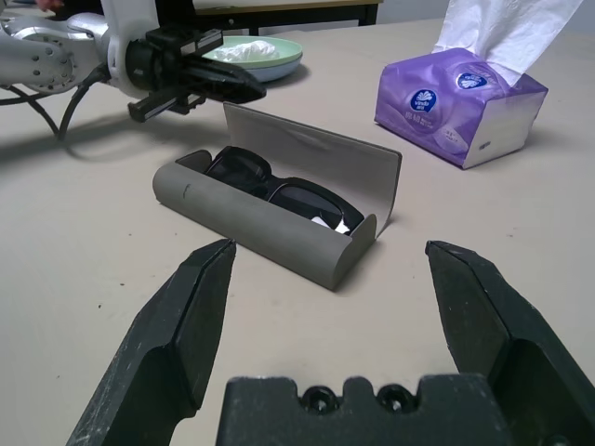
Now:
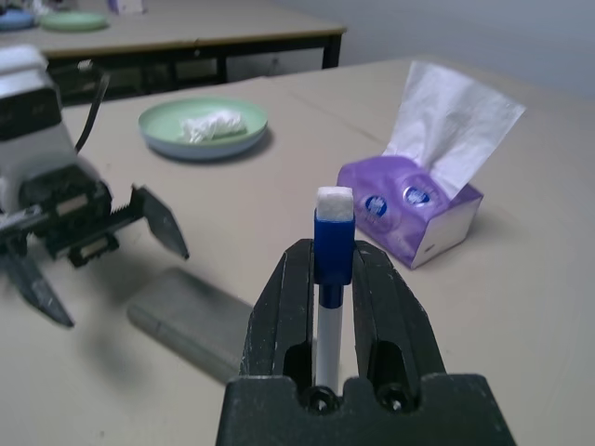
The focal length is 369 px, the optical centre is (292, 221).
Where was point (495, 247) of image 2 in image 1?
[559, 155]
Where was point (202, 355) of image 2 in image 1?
[231, 220]
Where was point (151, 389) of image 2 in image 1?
[174, 249]
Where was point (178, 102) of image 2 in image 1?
hidden
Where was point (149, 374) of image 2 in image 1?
[173, 238]
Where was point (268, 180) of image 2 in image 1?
[303, 100]
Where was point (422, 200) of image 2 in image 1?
[478, 83]
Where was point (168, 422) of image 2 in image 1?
hidden
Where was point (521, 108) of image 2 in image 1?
out of view
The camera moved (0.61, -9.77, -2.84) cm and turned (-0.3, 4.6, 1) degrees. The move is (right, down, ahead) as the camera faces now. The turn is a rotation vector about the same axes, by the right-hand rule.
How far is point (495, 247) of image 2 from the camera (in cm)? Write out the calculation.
Match in image 1: (559, 155)
Lens distortion: small
Without the rotation = (559, 155) rotated by (0.3, -4.6, -1) degrees = (515, 152)
Disparity in y = 152 - 247 = -95 px
Pixels from centre = 152 - 221 = -69 px
Depth = (focal length * move down - pixels from centre * move ahead) / disparity = (369 * (-9.77) - (-69) * (-2.84)) / (-95) = (-3605.13 - 195.96) / (-95) = -3801.09 / (-95) = 40.0 cm
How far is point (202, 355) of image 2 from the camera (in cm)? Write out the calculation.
Match in image 1: (231, 220)
Lens distortion: small
Without the rotation = (231, 220) rotated by (0.3, -4.6, -1) degrees = (200, 219)
Disparity in y = 219 - 355 = -136 px
Pixels from centre = 219 - 221 = -2 px
Depth = (focal length * move down - pixels from centre * move ahead) / disparity = (369 * (-9.77) - (-2) * (-2.84)) / (-136) = (-3605.13 - 5.68) / (-136) = -3610.81 / (-136) = 26.6 cm
